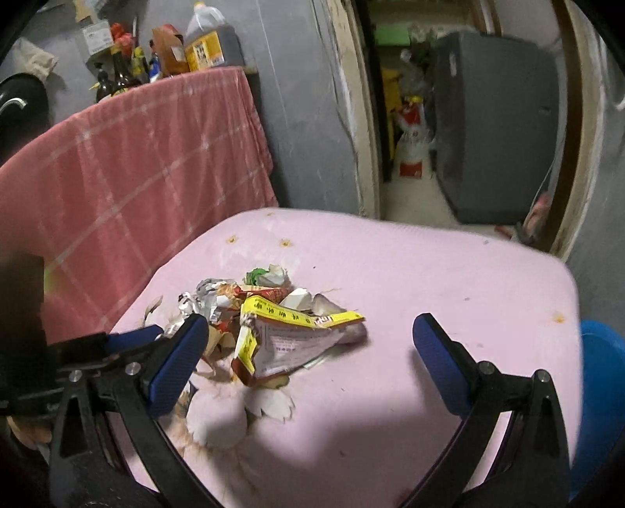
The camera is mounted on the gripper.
1. Taking depth into account, what's the distance between point (x=236, y=356) and point (x=450, y=397), in millimetres? Roughly is fine.
approx. 118 mm
2. For this photo, is point (x=245, y=393) or point (x=278, y=215) closer to the camera?
point (x=245, y=393)
3. Please determine whether point (x=127, y=193) is closer to the camera than point (x=339, y=162).
yes
4. Is point (x=450, y=397) located more distant from the camera compared to point (x=236, y=356)?
no
5. How far away does point (x=355, y=349) sit from the point where this was shot, in millimetres? Roughly is fine.
approx. 151 mm
